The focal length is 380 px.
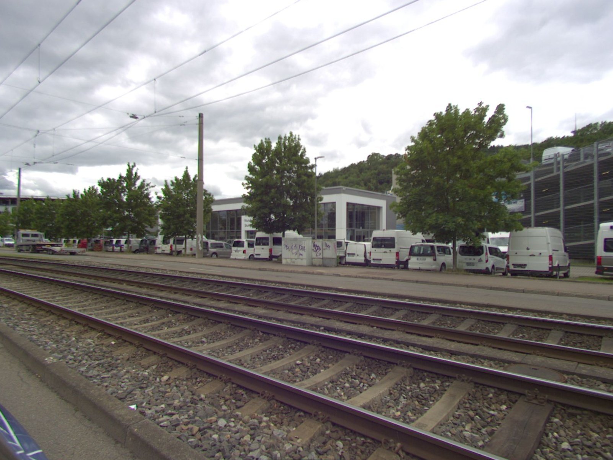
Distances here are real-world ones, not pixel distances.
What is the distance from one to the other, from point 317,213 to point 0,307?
20132 millimetres

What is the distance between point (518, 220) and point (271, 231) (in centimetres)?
1500

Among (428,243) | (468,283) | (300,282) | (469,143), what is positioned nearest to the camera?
(300,282)

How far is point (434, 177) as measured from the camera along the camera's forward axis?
16.2m

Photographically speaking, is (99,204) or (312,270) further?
(99,204)

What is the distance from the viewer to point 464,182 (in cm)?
1637

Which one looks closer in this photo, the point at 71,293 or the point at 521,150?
the point at 71,293

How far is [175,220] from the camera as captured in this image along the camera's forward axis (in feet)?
114

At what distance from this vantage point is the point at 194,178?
114 ft

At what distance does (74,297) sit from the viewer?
30.6 feet

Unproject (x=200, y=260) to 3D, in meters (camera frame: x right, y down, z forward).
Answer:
(-7.62, 2.13, 27.64)

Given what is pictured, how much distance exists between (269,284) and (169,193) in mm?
25008

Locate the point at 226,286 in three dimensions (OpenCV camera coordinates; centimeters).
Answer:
(-237, 162, 1136)

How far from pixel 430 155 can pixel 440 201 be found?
207 centimetres

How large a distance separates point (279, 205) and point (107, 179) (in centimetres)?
2528

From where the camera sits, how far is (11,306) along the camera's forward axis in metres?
7.77

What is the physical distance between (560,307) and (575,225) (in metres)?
31.8

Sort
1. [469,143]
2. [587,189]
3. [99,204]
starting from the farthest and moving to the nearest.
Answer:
1. [99,204]
2. [587,189]
3. [469,143]

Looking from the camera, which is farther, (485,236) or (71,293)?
(485,236)

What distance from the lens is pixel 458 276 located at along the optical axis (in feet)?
51.5

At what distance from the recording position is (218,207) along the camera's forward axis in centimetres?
5126

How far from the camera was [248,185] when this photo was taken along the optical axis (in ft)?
82.7

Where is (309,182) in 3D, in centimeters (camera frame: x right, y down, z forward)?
(22, -305, 2515)
